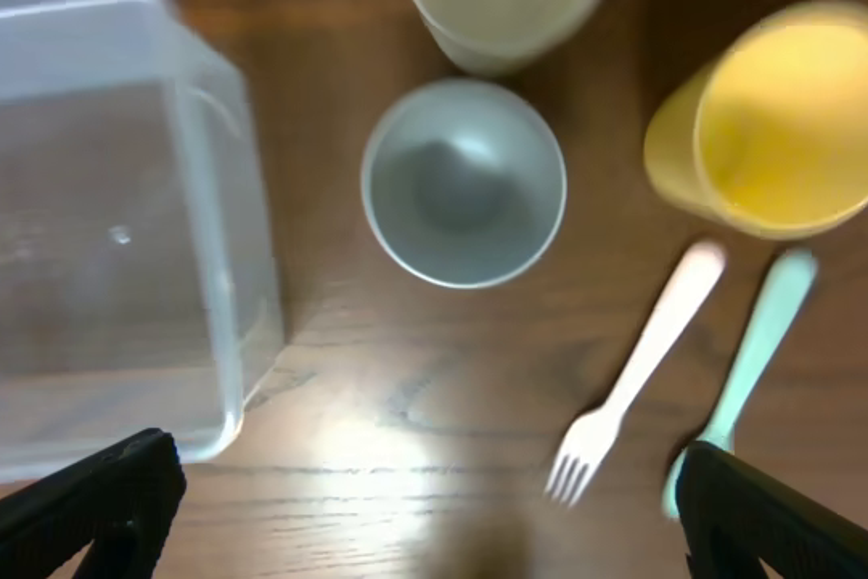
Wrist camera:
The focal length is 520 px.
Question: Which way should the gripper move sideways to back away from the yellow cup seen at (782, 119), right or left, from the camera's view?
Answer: Left

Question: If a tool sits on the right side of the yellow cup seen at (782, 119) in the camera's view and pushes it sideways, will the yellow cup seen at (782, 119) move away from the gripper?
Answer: No

